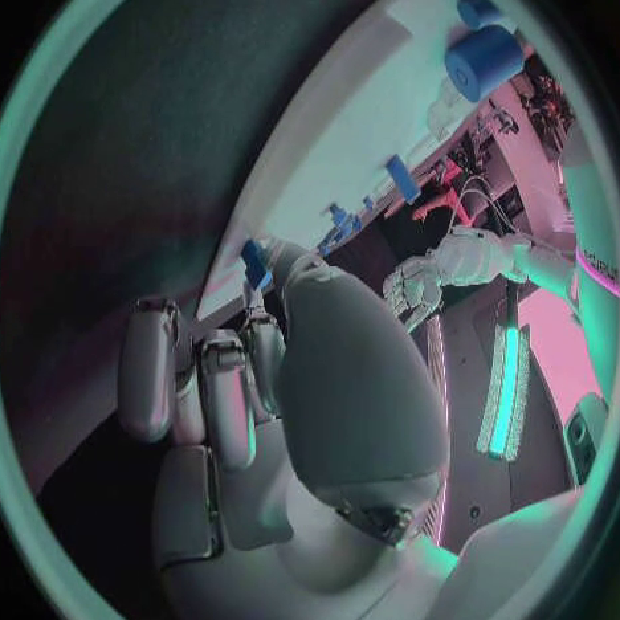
Quick one: depth of point (298, 215) in inches?
4.4 in, roughly.
What's the depth of point (172, 269) in this frame in inches?
It's roughly 3.2 in from the lens.
How far apart are point (428, 350) and point (272, 188) in real space, point to point in inches?
Approximately 108.1 in.
Judging from the image, how far is point (172, 269) from point (213, 223) in inches?
I get 1.3 in.
What's the camera depth reading for point (289, 146) in inches?
That's 2.4 in.
Which one is deeper in the image, point (428, 350) or point (272, 188)?
Point (428, 350), it's more distant.
What is the direct line distance between point (298, 215) and point (289, 146) in inches?
It comes to 2.0 in.
Where along the depth axis is point (213, 223), counting from the camera in inches?
About 3.3 in from the camera.
